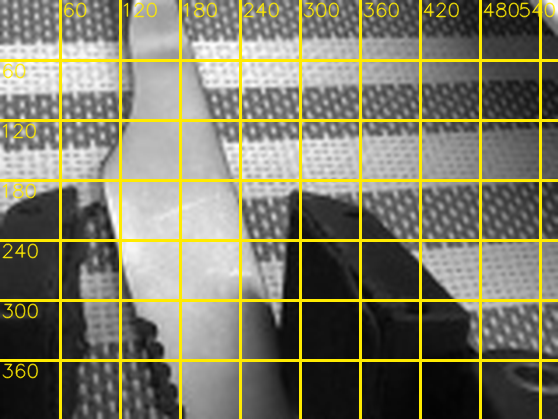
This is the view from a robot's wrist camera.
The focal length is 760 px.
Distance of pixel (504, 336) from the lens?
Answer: 12.7cm
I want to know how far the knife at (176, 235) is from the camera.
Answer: 11.7cm
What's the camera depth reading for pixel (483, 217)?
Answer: 14.0cm
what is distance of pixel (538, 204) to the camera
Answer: 14.5cm
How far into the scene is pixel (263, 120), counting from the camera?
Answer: 13.6cm
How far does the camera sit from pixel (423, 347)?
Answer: 7.5cm
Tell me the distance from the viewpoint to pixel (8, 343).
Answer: 6.8cm
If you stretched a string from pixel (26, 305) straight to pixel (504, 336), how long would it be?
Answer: 8.3cm
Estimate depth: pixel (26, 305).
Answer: 7.0cm
